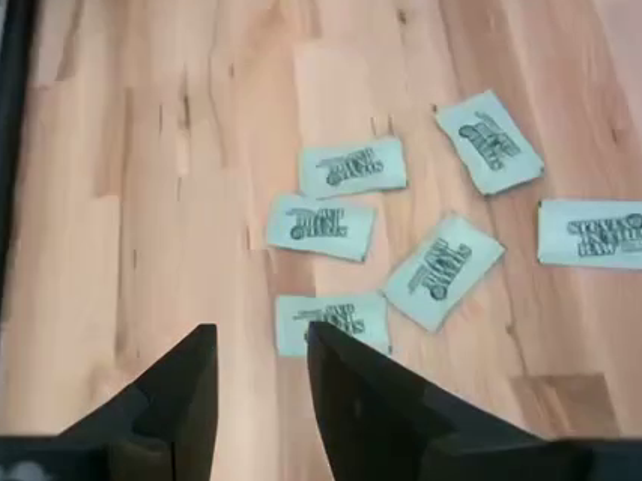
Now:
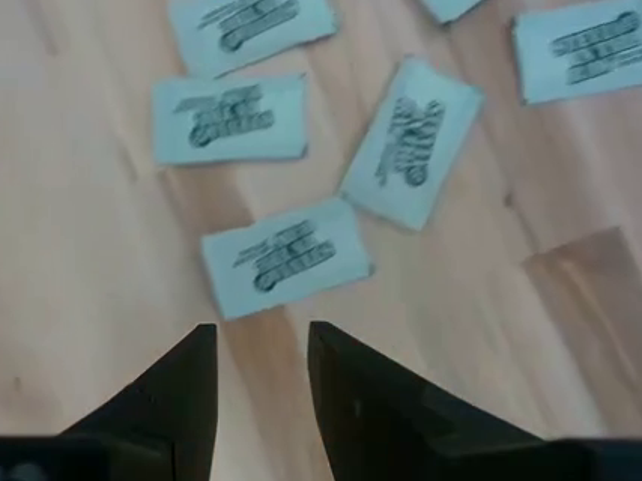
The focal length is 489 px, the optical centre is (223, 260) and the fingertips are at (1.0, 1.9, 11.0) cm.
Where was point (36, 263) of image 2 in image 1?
[173, 286]
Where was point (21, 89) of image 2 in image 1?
[199, 182]
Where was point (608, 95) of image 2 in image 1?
[611, 271]
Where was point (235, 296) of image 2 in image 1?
[289, 340]
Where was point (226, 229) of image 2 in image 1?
[295, 295]
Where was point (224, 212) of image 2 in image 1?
[298, 284]
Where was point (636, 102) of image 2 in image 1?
[636, 282]
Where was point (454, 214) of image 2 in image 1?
[464, 328]
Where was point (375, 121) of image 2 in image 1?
[417, 248]
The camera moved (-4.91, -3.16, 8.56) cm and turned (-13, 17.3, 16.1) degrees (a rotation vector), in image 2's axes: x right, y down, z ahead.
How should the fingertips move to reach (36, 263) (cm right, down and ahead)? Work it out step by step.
Match in image 1: (173, 286)
Lens distortion: small
Without the rotation = (173, 286) rotated by (13, -17.3, -16.1) degrees = (8, 209)
Shift in y = 209 - 263 = -54 px
Pixels from centre = 209 - 260 = -51 px
Depth = (focal length * move down - pixels from centre * move ahead) / shift = (489 * (-3.16) - (-51) * 8.56) / (-54) = (-1545.24 - (-436.56)) / (-54) = -1108.68 / (-54) = 20.5 cm
Right of the camera = (x - centre x) * depth / focal length = (36 - 223) * 20.5 / 489 = -7.8 cm
Down from the camera = (y - centre y) * depth / focal length = (263 - 260) * 20.5 / 489 = 0.1 cm
From the fingertips = (right, down, depth) - fingertips = (-7.8, 0.1, 20.5) - (1.0, 1.9, 11.0) = (-8.8, -1.8, 9.5) cm
Is that point where the fingertips would close? no
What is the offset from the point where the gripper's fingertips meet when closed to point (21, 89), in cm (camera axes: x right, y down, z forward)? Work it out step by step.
Match in image 1: (199, 182)
Lens distortion: small
Without the rotation = (199, 182) rotated by (13, -17.3, -16.1) degrees = (-3, 86)
Shift in x = -3 - 21 = -24 px
Pixels from centre = -3 - 223 = -226 px
Depth = (focal length * move right - pixels from centre * move ahead) / shift = (489 * (-4.91) - (-226) * 8.56) / (-24) = (-2400.99 - (-1934.56)) / (-24) = -466.43 / (-24) = 19.4 cm
Right of the camera = (x - centre x) * depth / focal length = (21 - 223) * 19.4 / 489 = -8.0 cm
Down from the camera = (y - centre y) * depth / focal length = (89 - 260) * 19.4 / 489 = -6.8 cm
From the fingertips = (right, down, depth) - fingertips = (-8.0, -6.8, 19.4) - (1.0, 1.9, 11.0) = (-9.0, -8.7, 8.4) cm
Is that point where the fingertips would close? no
